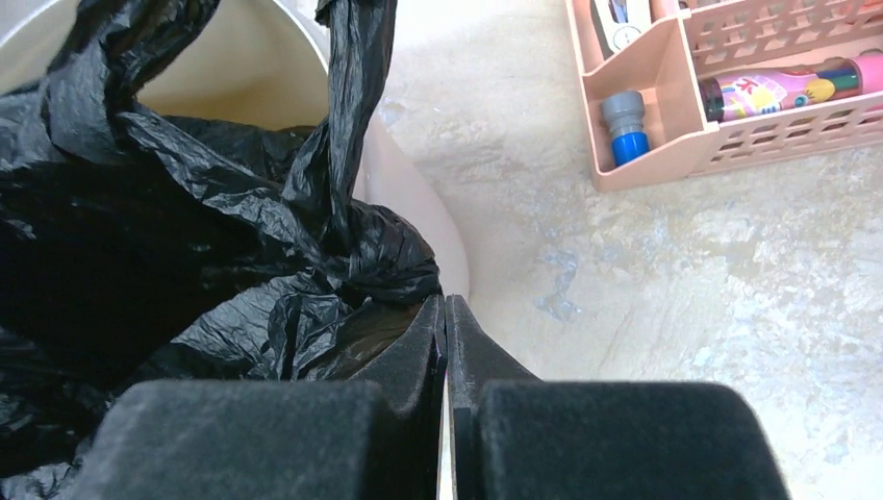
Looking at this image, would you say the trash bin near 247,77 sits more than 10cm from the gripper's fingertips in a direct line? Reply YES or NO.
YES.
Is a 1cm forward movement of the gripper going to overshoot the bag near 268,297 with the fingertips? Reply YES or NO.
NO.
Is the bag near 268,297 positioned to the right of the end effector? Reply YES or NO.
NO.
